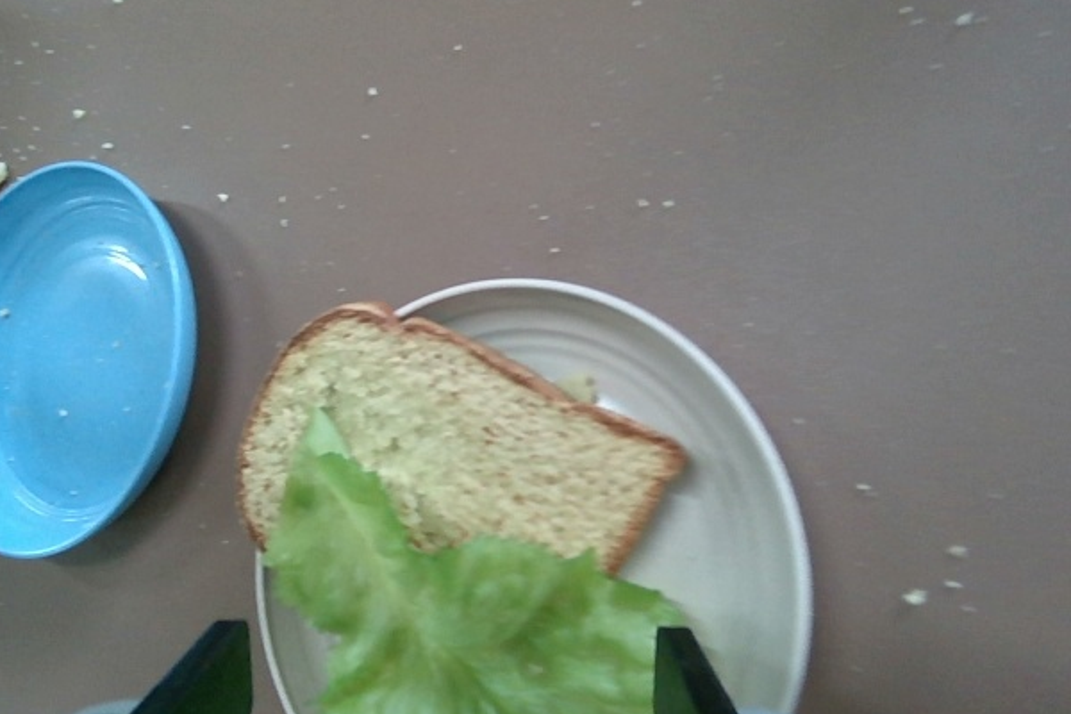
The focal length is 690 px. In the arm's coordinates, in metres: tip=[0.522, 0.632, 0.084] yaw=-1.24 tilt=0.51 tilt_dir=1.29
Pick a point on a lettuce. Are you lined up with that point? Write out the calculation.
Lettuce: pixel (493, 659)
Spot straight below the gripper: (516, 620)
Gap right in the image ≈ -0.006 m
Gap up in the image ≈ -0.011 m
Image right, in the arm's axes = (cos(yaw), sin(yaw)) = (cos(-1.24), sin(-1.24)) = (0.325, -0.946)
Image up, in the arm's axes = (-sin(yaw), cos(yaw)) = (0.946, 0.325)
Move = gap right · image right + gap up · image up = -0.006 · (0.325, -0.946) + (-0.011) · (0.946, 0.325) = (-0.012, 0.002) m
New position = tip + move = (0.522, 0.632) + (-0.012, 0.002) = (0.510, 0.634) m
Distance to move = √((-0.012)² + 0.002²) = 0.012 m
Lined up (within 0.02 m)? 0.012 < 0.02, so yes
